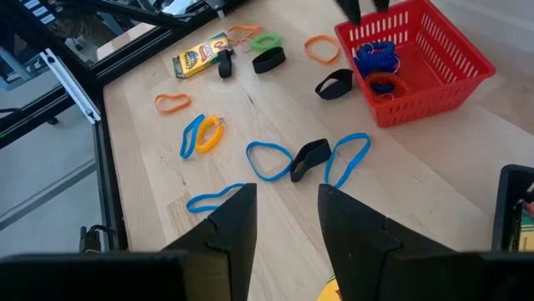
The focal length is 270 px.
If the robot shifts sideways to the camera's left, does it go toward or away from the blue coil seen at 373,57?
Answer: Away from.
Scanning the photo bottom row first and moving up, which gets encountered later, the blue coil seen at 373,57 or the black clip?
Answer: The blue coil.
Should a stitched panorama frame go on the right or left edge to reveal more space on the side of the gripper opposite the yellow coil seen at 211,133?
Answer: Right.
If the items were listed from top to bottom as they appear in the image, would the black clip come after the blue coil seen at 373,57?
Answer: Yes.
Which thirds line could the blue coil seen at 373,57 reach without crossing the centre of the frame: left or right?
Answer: Right.
